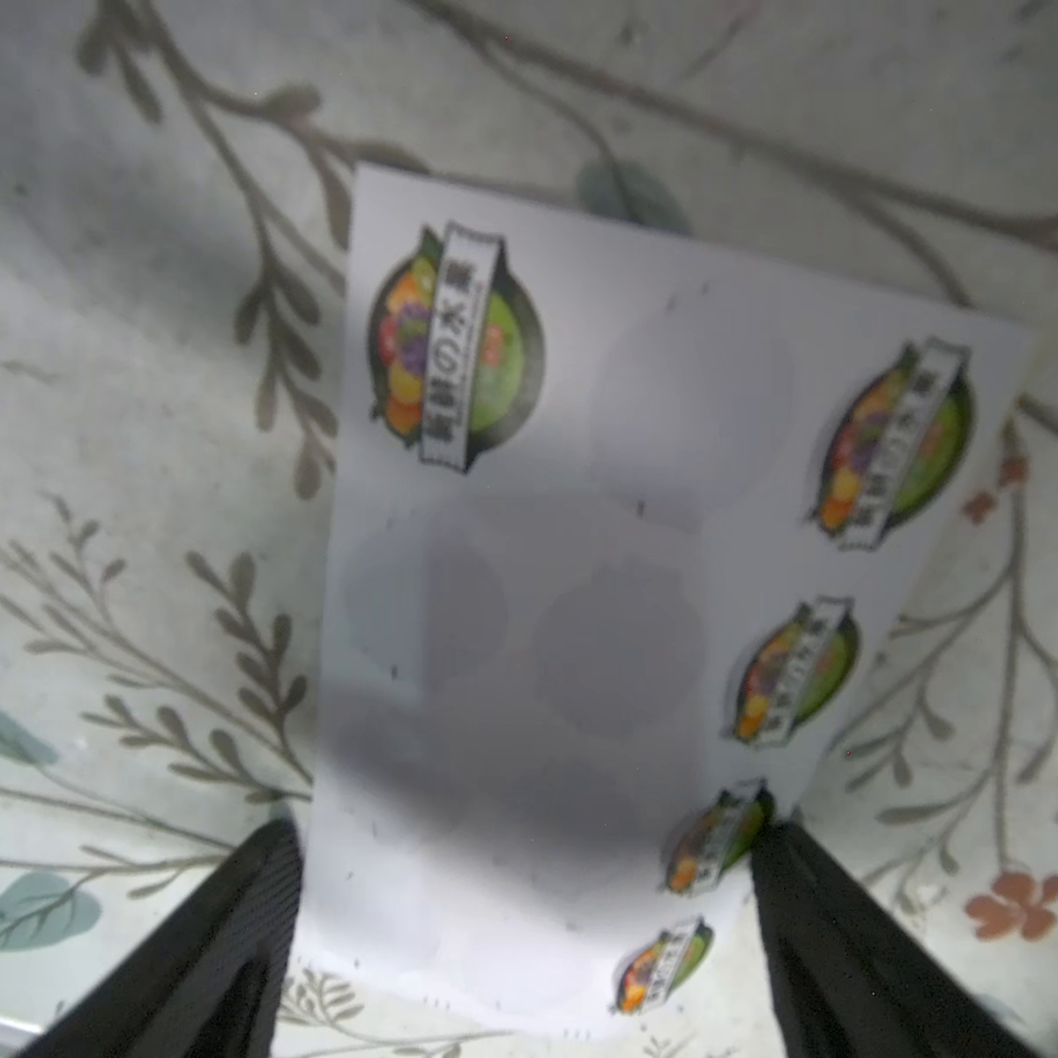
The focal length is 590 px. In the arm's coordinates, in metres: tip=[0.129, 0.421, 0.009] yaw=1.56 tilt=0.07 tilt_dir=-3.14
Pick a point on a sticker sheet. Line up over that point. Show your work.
Sticker sheet: pixel (536, 843)
Going straight down, the gripper lands at: (540, 858)
Gap right in the image ≈ 0.000 m
Gap up in the image ≈ 0.010 m
Image right, in the arm's axes = (cos(yaw), sin(yaw)) = (cos(1.56), sin(1.56)) = (0.011, 1.000)
Image up, in the arm's axes = (-sin(yaw), cos(yaw)) = (-1.000, 0.011)
Move = gap right · image right + gap up · image up = 0.000 · (0.011, 1.000) + 0.010 · (-1.000, 0.011) = (-0.010, 0.000) m
New position = tip + move = (0.129, 0.421) + (-0.010, 0.000) = (0.119, 0.421) m
Distance to move = √((-0.010)² + 0.000²) = 0.010 m
Lined up before moving (within 0.02 m)? 0.010 < 0.02, so yes
